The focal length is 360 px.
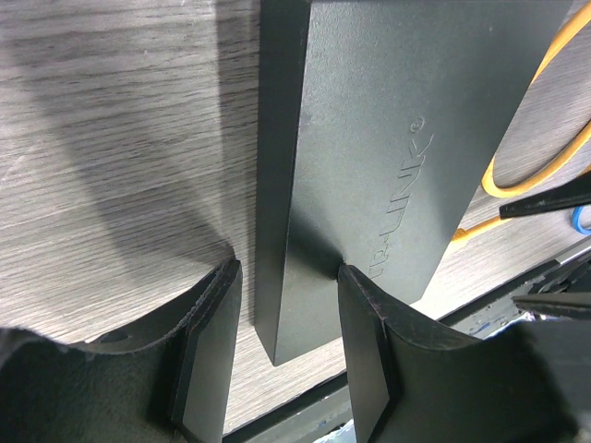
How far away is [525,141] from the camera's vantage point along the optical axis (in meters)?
0.213

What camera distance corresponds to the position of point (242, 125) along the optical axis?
0.376ft

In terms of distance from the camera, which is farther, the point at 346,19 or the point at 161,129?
the point at 161,129

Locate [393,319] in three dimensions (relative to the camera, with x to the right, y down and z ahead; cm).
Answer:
(2.3, 2.3, 8.5)

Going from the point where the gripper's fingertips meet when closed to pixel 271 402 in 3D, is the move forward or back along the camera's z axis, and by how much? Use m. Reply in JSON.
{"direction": "forward", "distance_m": 0.127}

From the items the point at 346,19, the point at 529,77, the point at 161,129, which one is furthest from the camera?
the point at 529,77

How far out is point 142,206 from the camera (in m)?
0.115

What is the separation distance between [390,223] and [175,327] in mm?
96

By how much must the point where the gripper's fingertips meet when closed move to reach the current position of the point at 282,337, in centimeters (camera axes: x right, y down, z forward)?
(-0.3, 3.3, 1.4)

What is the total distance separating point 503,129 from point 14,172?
16.5 cm

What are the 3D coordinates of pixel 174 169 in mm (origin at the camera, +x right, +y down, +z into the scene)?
(-38, -17, 113)

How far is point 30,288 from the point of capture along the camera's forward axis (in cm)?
11.4

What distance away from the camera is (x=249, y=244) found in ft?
0.497

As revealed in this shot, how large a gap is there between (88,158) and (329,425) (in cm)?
38.1

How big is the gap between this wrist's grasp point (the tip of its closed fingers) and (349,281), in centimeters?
3.7

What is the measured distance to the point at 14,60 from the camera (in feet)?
0.254

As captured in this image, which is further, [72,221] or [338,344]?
[338,344]

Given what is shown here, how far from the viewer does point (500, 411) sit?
0.130 ft

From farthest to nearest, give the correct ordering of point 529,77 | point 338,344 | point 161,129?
point 338,344 > point 529,77 > point 161,129

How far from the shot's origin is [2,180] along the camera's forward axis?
91 mm

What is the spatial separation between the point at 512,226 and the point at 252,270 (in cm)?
23.5

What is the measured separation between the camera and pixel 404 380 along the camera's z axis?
0.062 metres

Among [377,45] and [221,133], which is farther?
[221,133]

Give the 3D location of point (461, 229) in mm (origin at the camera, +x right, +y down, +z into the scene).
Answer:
(99, 4, 217)

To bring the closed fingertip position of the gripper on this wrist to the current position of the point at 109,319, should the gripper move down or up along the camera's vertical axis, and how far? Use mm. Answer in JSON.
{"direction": "down", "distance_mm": 19}

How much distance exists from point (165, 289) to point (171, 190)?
4.7 cm

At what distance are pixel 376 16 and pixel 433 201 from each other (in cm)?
8.8
